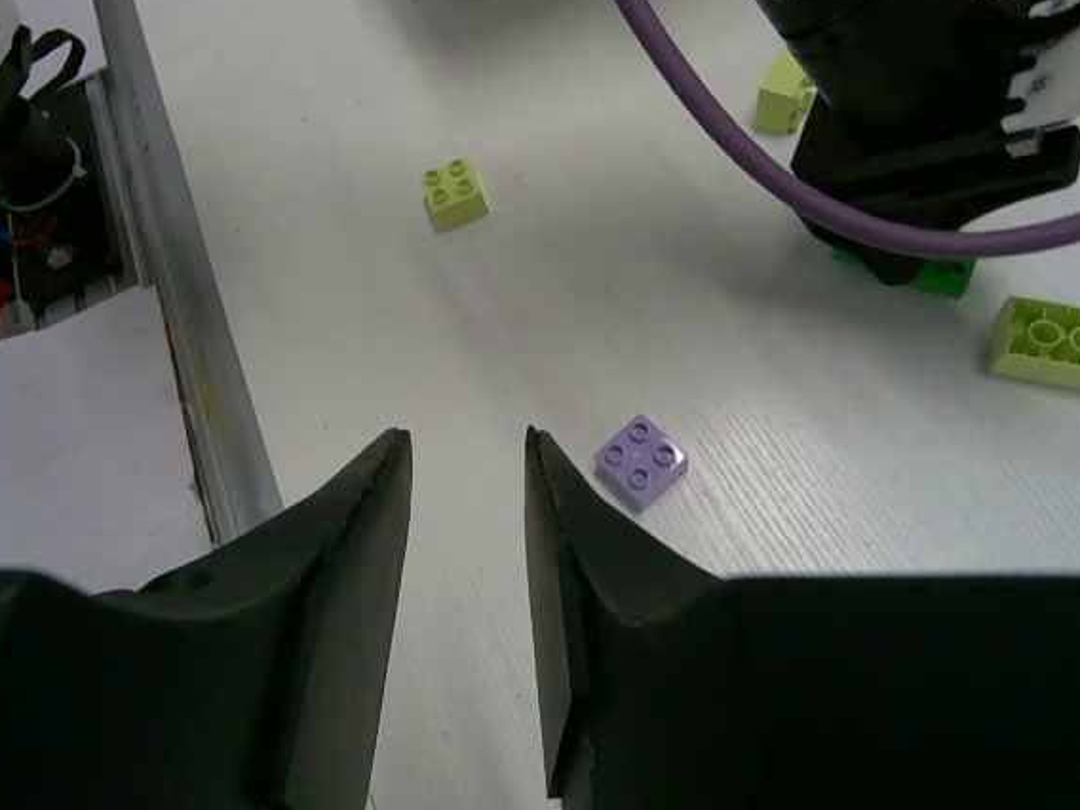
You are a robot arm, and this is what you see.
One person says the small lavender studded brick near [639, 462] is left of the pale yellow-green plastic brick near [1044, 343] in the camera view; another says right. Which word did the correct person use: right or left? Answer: left
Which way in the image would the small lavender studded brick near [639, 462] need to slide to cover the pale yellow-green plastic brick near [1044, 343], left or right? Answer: right
